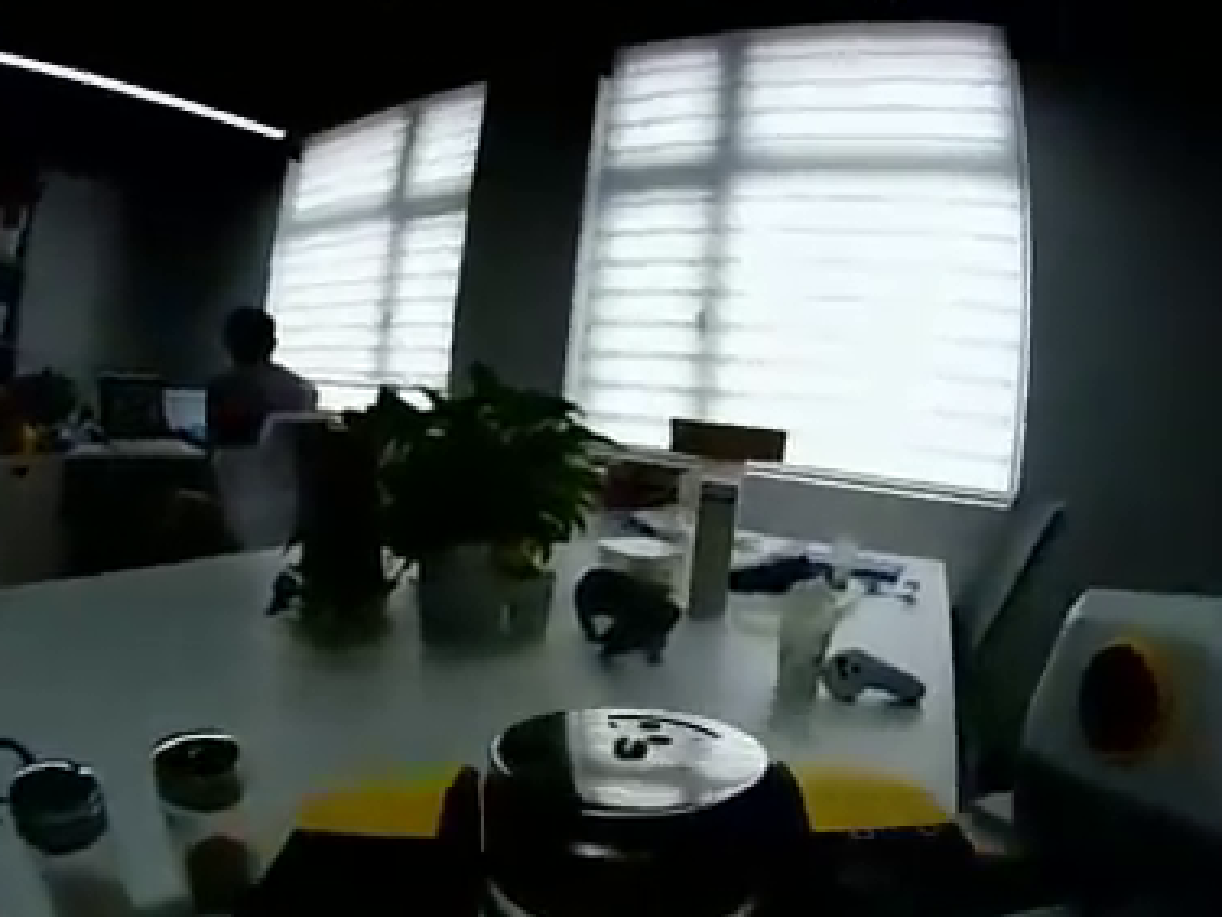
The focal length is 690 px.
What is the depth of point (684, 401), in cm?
255.4
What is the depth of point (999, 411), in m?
2.02
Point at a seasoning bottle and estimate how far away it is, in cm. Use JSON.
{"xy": [199, 782], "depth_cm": 27.4}
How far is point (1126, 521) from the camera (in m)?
1.72
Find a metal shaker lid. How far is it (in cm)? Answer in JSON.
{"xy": [625, 817], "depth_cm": 8.1}
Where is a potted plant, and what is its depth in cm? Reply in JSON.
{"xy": [489, 476], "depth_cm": 89.9}
